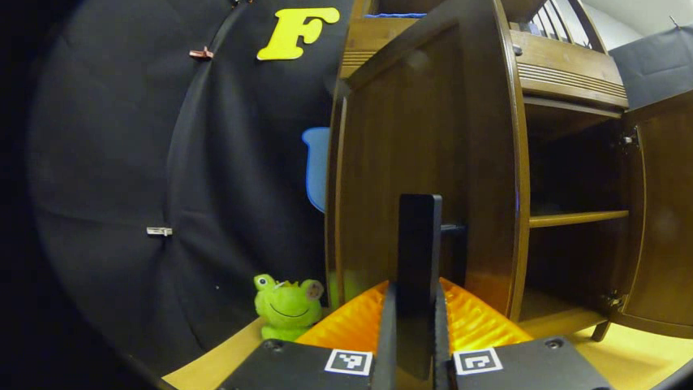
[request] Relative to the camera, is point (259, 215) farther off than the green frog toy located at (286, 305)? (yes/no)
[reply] Yes.
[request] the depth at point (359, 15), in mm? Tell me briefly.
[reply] Along the camera's viewing axis, point (359, 15) is 395 millimetres out.
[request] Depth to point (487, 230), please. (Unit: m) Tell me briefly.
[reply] From the lens, point (487, 230) is about 0.135 metres away.
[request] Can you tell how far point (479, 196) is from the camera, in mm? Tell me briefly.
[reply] Measured from the camera, point (479, 196) is 141 millimetres away.
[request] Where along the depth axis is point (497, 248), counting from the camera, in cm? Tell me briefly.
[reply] The depth of point (497, 248) is 12.7 centimetres.
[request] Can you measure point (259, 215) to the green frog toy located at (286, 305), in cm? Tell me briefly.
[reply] The 3D distance between point (259, 215) and the green frog toy located at (286, 305) comes to 46.0 centimetres.
